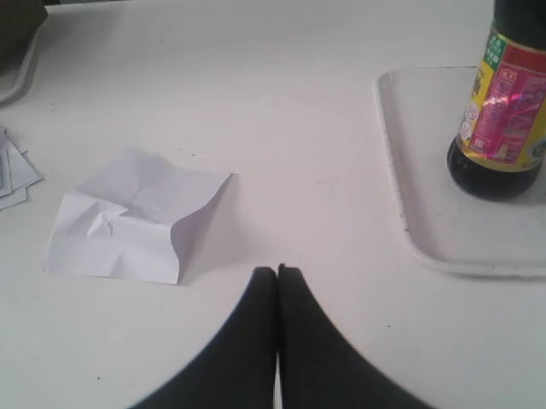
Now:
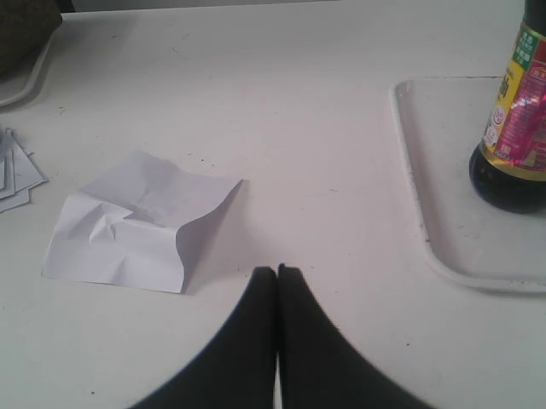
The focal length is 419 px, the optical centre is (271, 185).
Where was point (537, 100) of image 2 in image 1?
[506, 99]
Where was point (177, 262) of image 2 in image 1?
[172, 255]
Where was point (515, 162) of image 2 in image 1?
[488, 155]
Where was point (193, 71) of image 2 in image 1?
[181, 64]
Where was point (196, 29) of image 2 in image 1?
[183, 21]
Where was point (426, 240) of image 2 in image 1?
[406, 229]
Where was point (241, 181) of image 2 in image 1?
[232, 174]
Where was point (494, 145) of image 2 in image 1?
[468, 139]
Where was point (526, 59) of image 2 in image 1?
[495, 61]
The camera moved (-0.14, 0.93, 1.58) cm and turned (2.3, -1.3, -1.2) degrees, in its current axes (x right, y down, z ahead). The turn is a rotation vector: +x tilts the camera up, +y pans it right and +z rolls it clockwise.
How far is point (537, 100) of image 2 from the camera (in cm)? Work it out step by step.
Same point in image 1: (506, 99)
Lens distortion: small
Corrected for the turn = (506, 99) rotated by (-2.3, 1.3, 1.2) degrees = (518, 120)
Disparity in y = 120 - 100 = 20 px
Pixels from centre = 120 - 185 = -65 px
Depth = (focal length · move down - pixels from centre · move ahead) / disparity = (419 · 0.93 - (-65) · 1.58) / 20 = (389.67 - (-102.7)) / 20 = 492.37 / 20 = 24.6 cm
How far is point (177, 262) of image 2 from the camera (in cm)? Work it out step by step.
Same point in image 1: (172, 255)
Lens distortion: small
Corrected for the turn = (172, 255) rotated by (-2.3, 1.3, 1.2) degrees = (180, 270)
Disparity in y = 270 - 262 = 8 px, too small to triangulate
Estimated depth ≈ 27.9 cm
